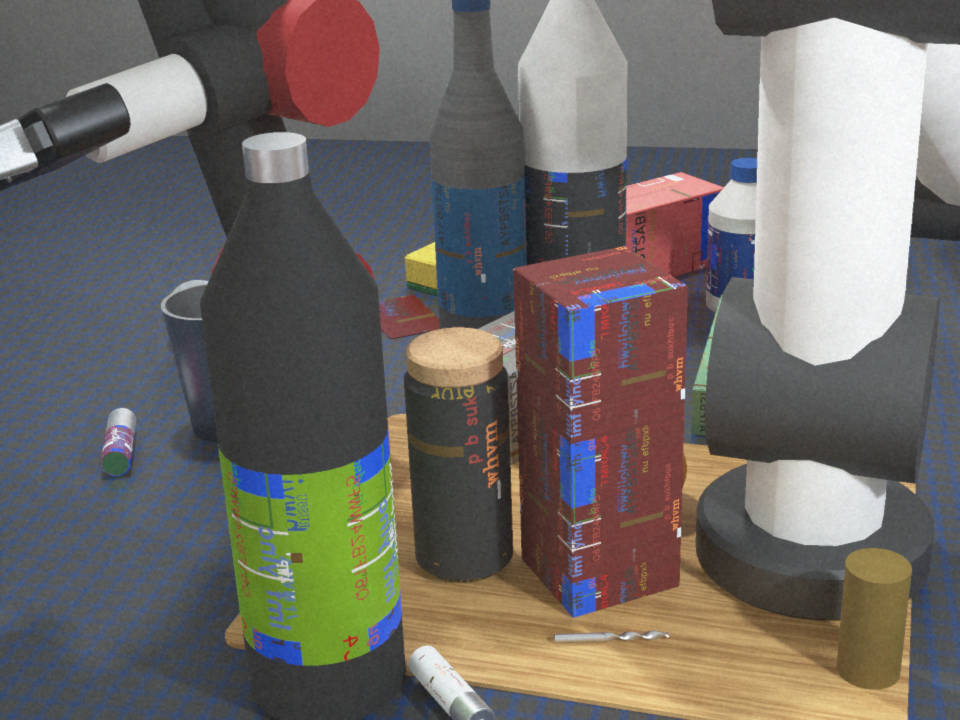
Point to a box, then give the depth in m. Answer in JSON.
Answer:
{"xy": [600, 426], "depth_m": 0.792}

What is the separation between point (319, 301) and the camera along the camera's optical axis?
26.19 inches

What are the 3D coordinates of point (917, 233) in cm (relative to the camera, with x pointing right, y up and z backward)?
(31.6, 9.1, -101.8)

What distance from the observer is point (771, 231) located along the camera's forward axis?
768 mm

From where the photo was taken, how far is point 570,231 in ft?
3.770

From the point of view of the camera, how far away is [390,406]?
1108 mm

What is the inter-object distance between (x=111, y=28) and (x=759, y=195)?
1.243 metres

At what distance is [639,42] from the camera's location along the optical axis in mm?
1670

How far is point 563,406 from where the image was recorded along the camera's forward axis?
0.787m

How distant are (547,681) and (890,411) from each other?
24.1cm

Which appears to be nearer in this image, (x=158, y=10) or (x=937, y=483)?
(x=158, y=10)

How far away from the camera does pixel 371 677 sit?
0.758 meters

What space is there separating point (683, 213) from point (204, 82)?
1.991ft

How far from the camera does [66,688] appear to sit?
0.801 metres

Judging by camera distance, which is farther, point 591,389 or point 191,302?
point 191,302

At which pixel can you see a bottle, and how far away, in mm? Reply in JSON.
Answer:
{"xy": [304, 448], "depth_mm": 687}

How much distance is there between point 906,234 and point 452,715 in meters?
0.355

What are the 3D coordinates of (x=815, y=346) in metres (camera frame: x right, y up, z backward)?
(0.185, 0.007, -0.779)

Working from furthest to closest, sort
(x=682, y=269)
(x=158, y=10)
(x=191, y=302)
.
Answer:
(x=682, y=269)
(x=191, y=302)
(x=158, y=10)
